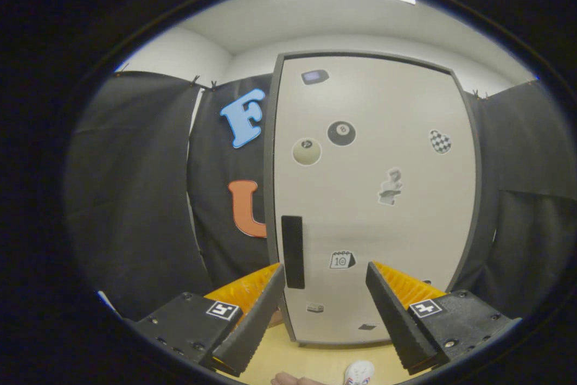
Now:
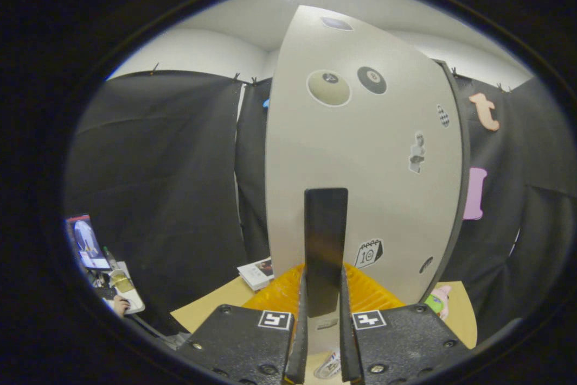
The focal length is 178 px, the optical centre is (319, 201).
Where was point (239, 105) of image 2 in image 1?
[194, 112]
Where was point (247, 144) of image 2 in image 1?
[200, 159]
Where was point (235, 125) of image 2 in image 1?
[188, 137]
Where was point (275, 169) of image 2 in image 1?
moved
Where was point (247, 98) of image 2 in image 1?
[203, 104]
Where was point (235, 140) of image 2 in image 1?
[188, 154]
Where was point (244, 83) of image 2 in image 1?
[202, 88]
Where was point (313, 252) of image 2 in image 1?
moved
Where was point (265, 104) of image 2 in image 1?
[223, 113]
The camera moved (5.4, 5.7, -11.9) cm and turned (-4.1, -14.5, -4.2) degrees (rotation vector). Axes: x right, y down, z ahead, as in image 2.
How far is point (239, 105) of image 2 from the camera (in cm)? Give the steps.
Match in image 1: (194, 112)
Lens distortion: too large to triangulate
Depth ≈ 103.0 cm
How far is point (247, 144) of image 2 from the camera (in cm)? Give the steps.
Match in image 1: (200, 159)
Lens distortion: too large to triangulate
Depth ≈ 103.4 cm
